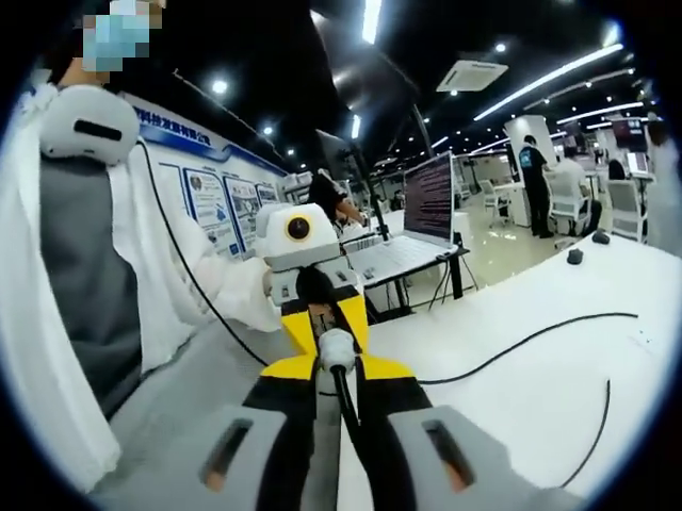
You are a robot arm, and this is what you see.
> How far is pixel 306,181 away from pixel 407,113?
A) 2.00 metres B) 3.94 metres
B
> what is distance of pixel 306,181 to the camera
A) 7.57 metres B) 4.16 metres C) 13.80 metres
B
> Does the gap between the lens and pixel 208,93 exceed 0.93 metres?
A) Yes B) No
A
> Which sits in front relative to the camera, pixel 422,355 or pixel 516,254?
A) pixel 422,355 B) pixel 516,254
A
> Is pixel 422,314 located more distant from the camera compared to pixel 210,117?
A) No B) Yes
A
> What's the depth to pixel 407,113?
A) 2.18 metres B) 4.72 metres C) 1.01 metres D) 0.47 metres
D
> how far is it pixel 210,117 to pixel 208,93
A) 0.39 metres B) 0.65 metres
A
